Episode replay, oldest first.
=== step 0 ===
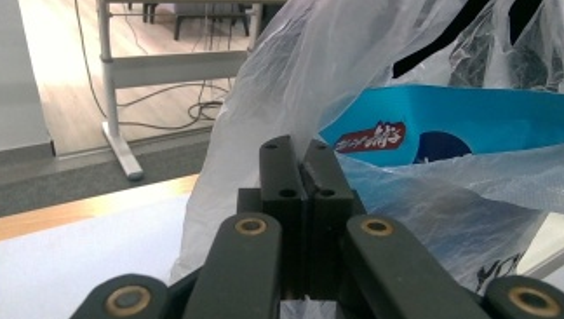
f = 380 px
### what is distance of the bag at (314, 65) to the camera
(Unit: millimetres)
Approx. 123 mm.

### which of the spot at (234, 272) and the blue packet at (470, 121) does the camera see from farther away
The blue packet at (470, 121).

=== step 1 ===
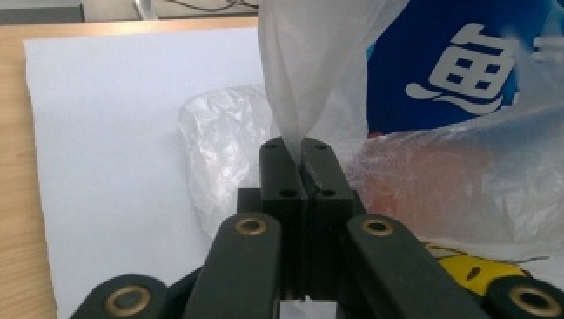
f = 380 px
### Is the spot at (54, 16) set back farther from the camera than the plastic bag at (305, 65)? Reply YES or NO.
YES.

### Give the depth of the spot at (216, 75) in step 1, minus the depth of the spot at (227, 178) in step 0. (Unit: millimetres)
221 mm.

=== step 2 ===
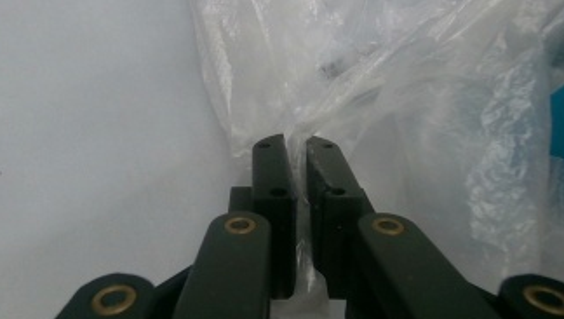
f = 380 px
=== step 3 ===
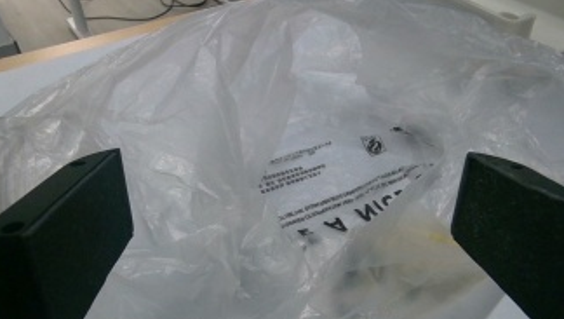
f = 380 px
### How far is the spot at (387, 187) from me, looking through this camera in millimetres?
Approx. 296 mm.

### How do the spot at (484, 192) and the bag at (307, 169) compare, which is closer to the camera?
The spot at (484, 192).

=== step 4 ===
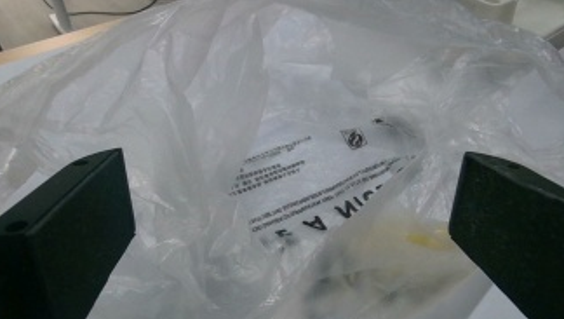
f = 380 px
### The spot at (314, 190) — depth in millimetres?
Approx. 276 mm.

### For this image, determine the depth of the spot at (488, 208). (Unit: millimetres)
Approx. 88 mm.

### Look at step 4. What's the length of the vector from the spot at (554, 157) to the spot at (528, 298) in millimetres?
Approx. 294 mm.

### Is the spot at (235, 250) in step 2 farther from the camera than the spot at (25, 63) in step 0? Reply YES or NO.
NO.

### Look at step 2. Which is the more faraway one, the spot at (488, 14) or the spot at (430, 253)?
The spot at (488, 14).

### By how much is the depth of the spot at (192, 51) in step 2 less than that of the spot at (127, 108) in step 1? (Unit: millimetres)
190 mm.

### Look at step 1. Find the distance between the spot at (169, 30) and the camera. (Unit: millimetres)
Approx. 441 mm.

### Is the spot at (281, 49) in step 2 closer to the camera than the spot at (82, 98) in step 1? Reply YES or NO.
YES.

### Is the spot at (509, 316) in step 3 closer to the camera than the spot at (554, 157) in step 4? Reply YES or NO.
YES.

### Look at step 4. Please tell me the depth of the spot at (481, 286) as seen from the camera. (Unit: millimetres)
Approx. 235 mm.

